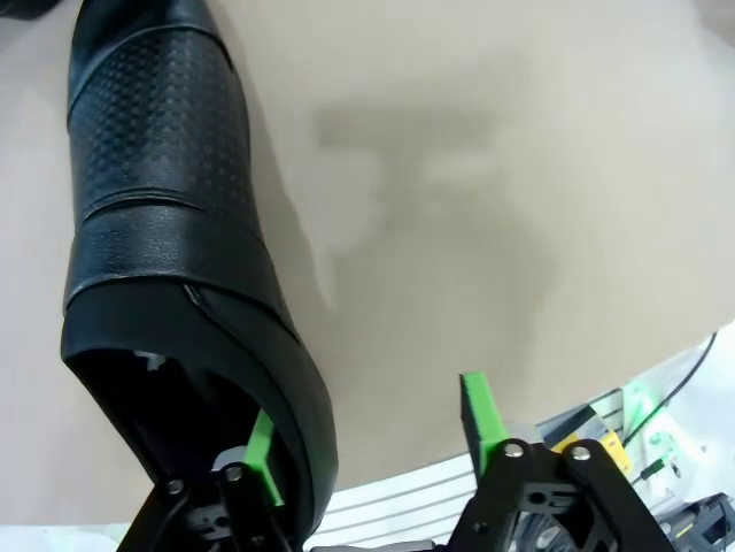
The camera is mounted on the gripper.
Which lies at the greater depth: the spot at 517,137 or the spot at 233,93?
Options: the spot at 517,137 | the spot at 233,93
the spot at 517,137
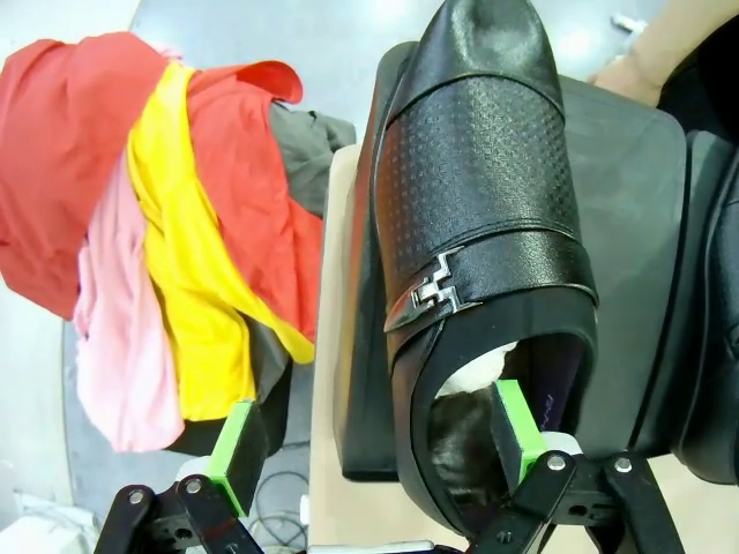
Which lies at the greater depth: the spot at 476,114 or the spot at 597,109?
Options: the spot at 476,114 | the spot at 597,109
the spot at 597,109
